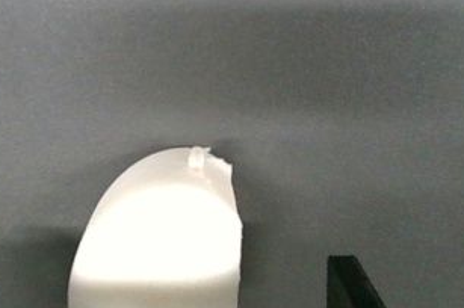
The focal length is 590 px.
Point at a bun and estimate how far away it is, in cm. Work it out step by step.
Location: (159, 304)
Opposite edges: (70, 274), (239, 284)
Span in pixels = √((239 - 70)² + (284 - 274)²) = 169 px
True span ≈ 4.1 cm
Depth = focal length · true span / span in pixels = 590 · 4.1 / 169 = 14.3 cm
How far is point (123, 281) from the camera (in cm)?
13.7
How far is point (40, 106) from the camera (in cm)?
16.5
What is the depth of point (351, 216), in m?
0.173
